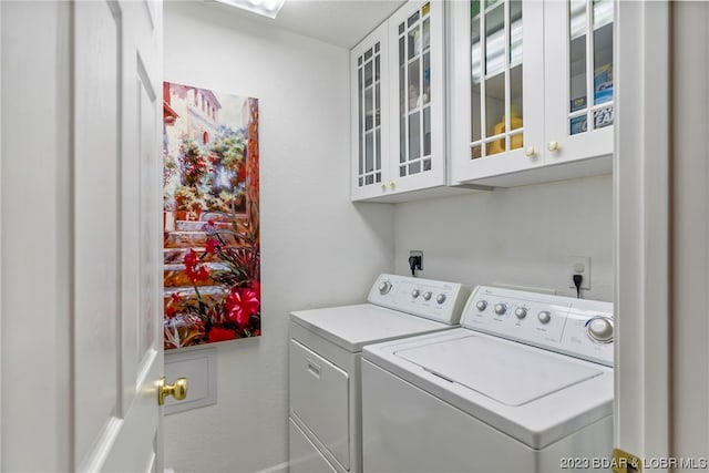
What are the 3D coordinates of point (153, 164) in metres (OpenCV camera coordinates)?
(-0.53, -0.19, 0.91)

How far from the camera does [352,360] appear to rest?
1318mm

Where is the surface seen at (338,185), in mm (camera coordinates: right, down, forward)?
(-98, -310, 2123)

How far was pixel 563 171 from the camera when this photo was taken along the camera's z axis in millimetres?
1237

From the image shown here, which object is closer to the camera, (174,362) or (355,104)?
(174,362)

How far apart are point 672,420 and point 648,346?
101 mm

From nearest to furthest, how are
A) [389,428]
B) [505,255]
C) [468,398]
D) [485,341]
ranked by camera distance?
[468,398] → [389,428] → [485,341] → [505,255]

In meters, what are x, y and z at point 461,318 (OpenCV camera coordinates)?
(0.48, 0.37, 1.56)

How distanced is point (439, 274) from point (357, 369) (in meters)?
0.85

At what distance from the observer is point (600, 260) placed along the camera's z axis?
1.30m

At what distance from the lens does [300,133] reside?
2004 mm

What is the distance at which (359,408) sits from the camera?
1.29 meters

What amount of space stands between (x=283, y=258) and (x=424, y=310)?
32.0 inches

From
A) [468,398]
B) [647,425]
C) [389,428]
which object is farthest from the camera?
[389,428]

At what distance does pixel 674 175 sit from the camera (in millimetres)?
480

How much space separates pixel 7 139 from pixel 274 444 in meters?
2.00

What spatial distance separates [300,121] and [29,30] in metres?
1.75

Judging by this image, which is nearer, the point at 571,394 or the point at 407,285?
the point at 571,394

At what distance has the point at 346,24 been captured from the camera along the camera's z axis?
74.4 inches

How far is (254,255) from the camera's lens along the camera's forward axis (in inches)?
71.0

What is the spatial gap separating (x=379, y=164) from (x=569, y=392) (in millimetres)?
1369

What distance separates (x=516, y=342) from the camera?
1.30 meters
